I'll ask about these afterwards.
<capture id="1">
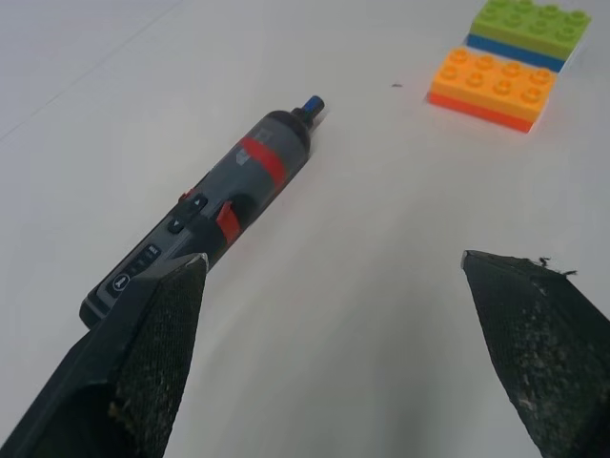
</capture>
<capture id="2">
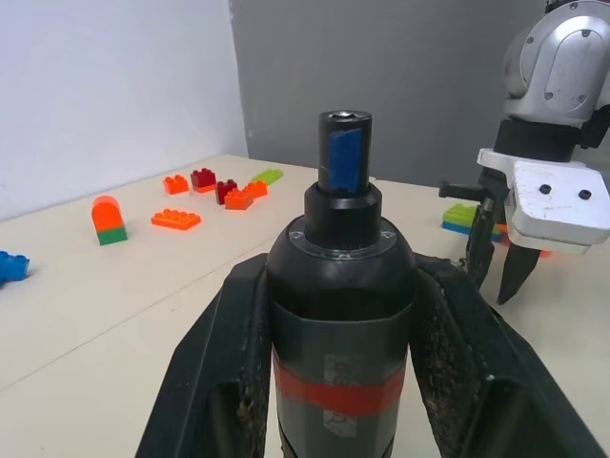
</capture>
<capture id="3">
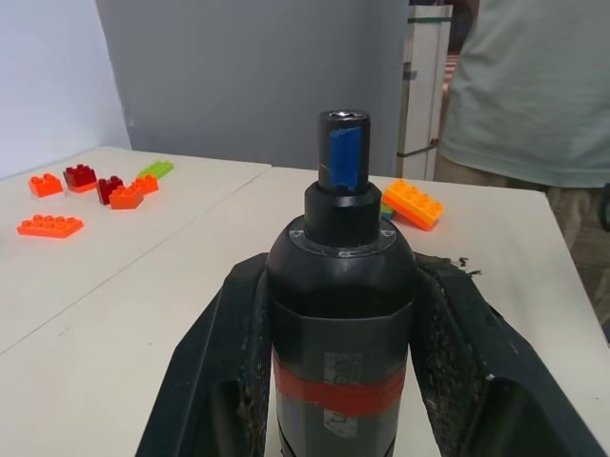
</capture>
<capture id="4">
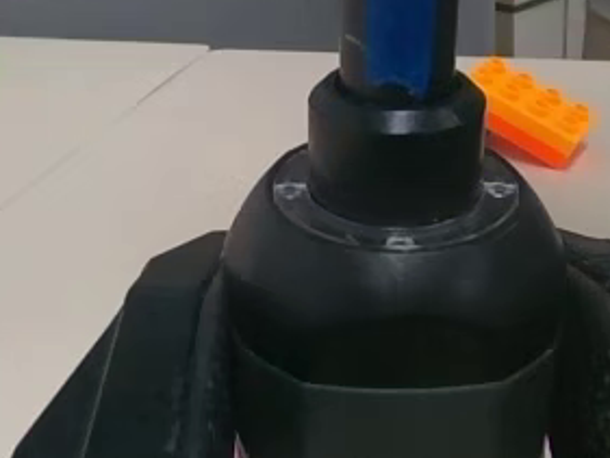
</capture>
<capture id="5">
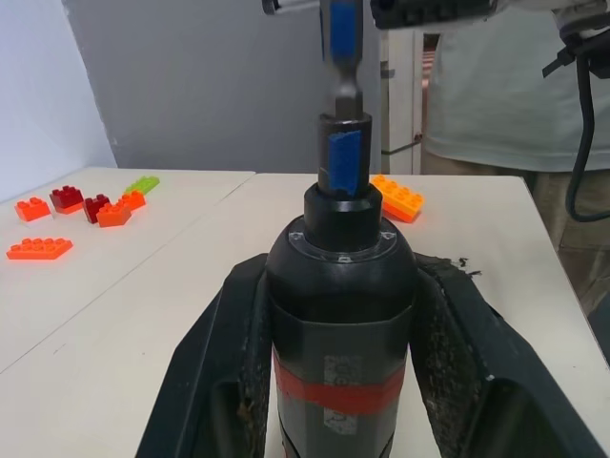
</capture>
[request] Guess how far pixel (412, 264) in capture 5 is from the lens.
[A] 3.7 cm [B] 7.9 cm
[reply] B
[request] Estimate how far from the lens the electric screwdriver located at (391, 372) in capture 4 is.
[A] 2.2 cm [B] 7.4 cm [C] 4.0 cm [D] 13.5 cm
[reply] B
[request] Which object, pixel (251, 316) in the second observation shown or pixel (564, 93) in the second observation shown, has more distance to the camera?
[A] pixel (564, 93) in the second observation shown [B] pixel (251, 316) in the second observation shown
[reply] A
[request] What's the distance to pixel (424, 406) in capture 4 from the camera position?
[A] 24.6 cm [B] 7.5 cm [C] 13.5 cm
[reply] B
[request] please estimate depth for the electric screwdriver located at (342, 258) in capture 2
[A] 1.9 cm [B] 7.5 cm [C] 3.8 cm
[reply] B
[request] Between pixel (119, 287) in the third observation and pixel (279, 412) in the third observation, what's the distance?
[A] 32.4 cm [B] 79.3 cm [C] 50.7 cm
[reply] A
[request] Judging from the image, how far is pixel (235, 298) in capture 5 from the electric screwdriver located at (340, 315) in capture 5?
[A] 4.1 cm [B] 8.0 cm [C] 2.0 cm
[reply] C
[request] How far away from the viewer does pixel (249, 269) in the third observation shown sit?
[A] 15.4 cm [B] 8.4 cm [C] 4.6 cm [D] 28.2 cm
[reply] B
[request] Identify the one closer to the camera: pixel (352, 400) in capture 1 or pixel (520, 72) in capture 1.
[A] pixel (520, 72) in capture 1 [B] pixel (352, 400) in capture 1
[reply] B
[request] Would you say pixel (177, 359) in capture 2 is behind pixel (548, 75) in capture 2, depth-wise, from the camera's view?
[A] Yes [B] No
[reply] B
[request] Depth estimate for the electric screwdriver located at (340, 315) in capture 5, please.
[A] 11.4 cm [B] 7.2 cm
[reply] B
